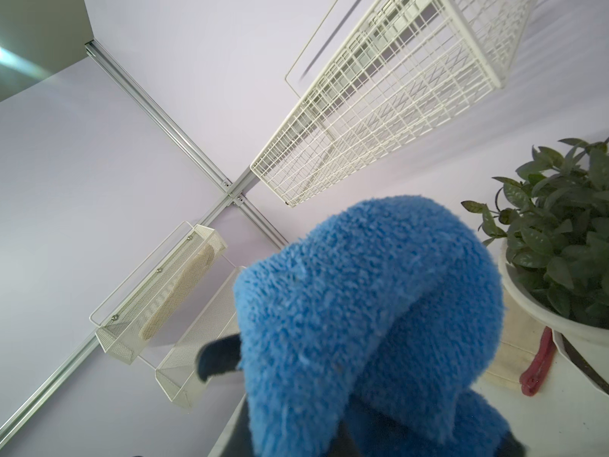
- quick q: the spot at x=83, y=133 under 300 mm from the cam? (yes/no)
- no
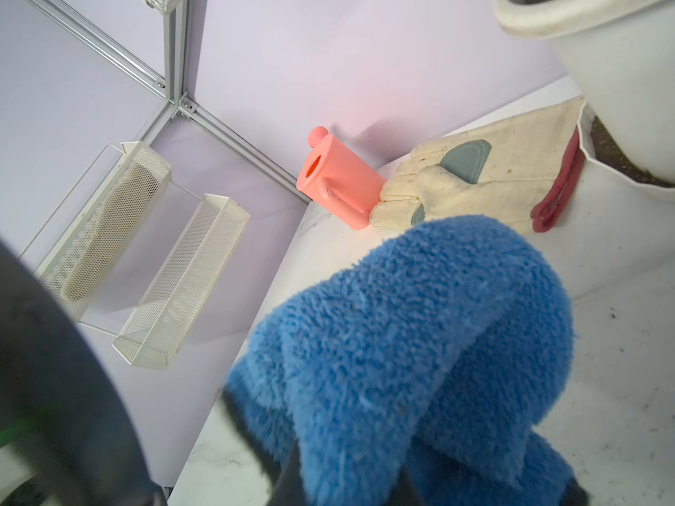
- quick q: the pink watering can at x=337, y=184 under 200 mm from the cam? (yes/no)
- no
